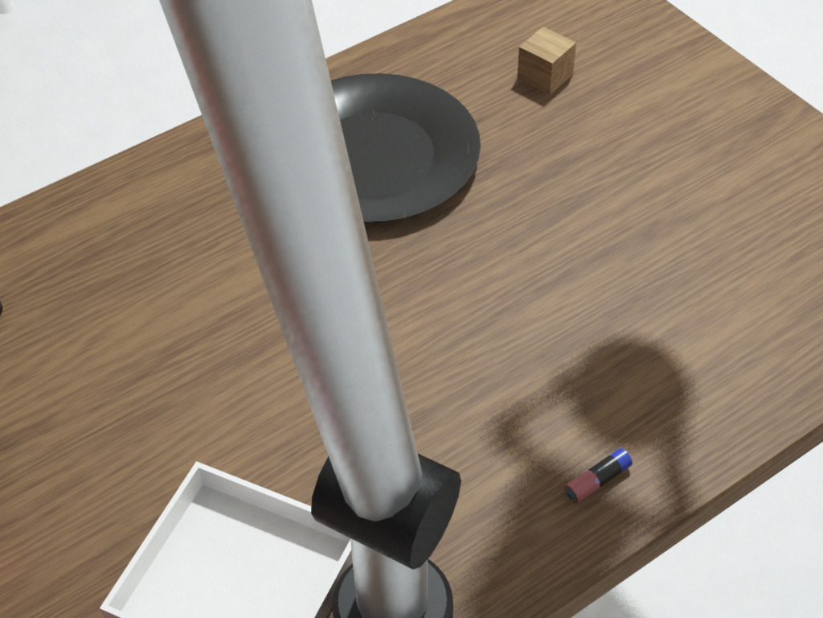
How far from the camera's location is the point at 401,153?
1.10 m

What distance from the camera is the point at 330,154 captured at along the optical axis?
438 mm

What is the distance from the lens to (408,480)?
2.178 ft

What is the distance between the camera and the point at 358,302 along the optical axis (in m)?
0.51

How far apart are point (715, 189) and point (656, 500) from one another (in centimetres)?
30.8

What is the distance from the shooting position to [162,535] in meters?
0.86

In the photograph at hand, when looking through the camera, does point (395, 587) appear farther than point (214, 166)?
No

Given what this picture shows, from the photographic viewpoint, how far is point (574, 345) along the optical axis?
3.197ft

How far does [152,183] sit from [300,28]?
2.388 ft

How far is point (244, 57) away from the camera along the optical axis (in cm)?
38.1

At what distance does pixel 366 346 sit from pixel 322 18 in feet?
5.80

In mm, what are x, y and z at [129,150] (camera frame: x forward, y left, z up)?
(1117, 241, 135)

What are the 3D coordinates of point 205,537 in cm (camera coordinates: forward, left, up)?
(87.2, 13.7, -15.2)

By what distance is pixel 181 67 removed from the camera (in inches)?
84.71

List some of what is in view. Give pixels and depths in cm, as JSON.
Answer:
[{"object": "block", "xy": [546, 60], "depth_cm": 113.1}, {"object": "plate", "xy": [404, 143], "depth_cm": 111.2}]

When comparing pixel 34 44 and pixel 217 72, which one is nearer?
pixel 217 72

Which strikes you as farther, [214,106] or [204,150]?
[204,150]

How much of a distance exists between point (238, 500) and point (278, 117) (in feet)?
1.72
